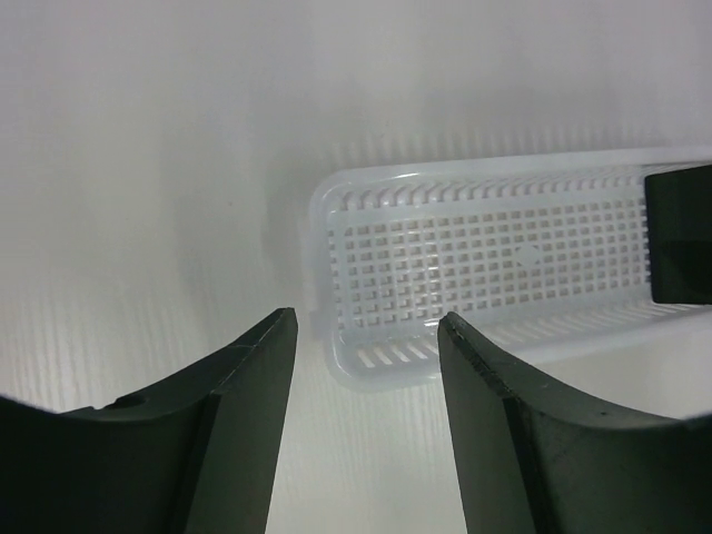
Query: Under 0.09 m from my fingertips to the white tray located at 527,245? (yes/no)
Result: No.
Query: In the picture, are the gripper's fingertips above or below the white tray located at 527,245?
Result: Below.
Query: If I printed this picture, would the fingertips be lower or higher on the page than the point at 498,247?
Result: Lower.
